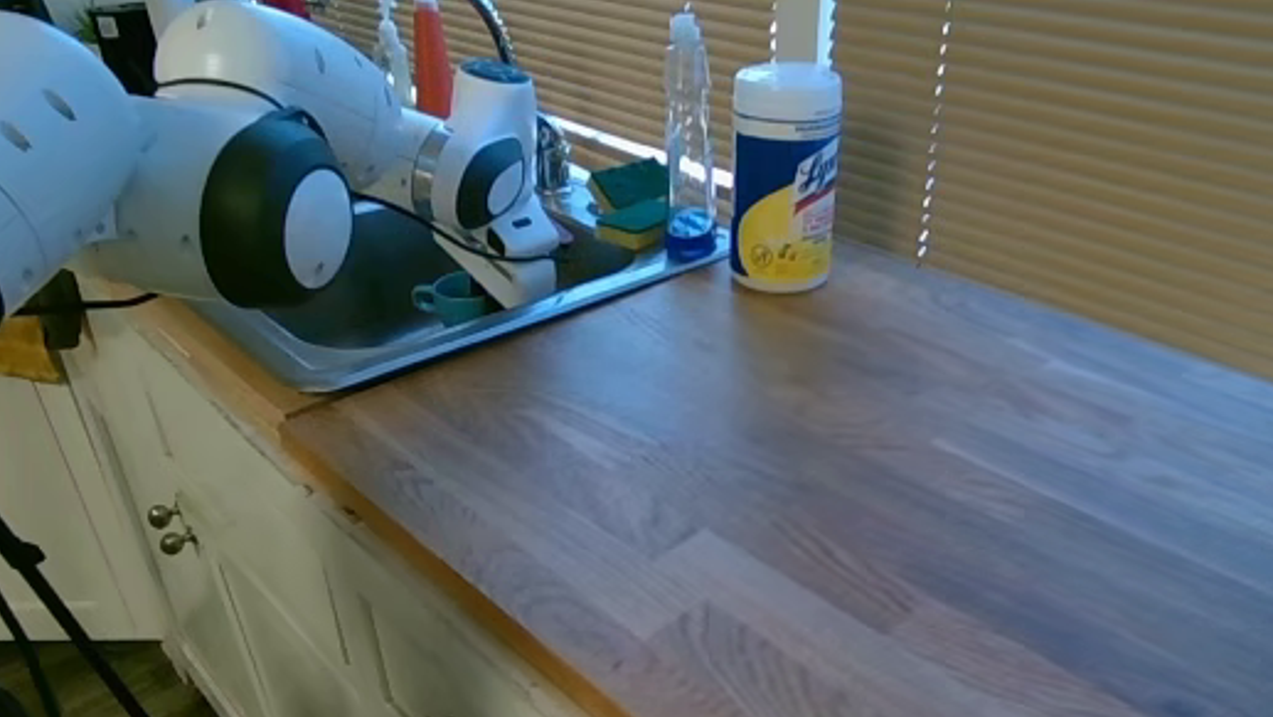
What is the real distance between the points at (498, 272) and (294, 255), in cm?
53.8
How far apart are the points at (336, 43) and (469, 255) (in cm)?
47.2
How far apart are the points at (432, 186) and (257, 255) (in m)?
0.400
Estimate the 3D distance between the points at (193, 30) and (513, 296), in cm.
50.2
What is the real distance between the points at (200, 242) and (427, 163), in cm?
40.4
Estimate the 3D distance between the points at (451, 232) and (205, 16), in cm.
54.2
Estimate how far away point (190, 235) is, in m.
0.504
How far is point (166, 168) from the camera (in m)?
0.501
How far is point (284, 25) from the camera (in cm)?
58.0
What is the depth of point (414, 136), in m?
0.887
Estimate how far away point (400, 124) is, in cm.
69.8
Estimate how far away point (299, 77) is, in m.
0.584
